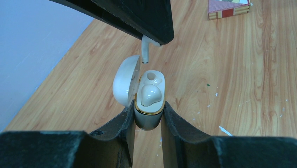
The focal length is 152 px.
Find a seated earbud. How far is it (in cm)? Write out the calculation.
Position in the image: (151, 95)
Endpoints: (150, 84), (151, 104)
Size in pixels = sqrt((151 - 150)**2 + (104 - 84)**2) = 20 px
True size ~ 1.5 cm
Depth = focal length * true size / size in pixels = 152 * 1.5 / 20 = 11.4 cm
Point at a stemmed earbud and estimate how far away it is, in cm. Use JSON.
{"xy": [145, 52], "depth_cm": 12.9}
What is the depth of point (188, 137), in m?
0.07
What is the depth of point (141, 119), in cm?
10.8
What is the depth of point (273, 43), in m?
0.29
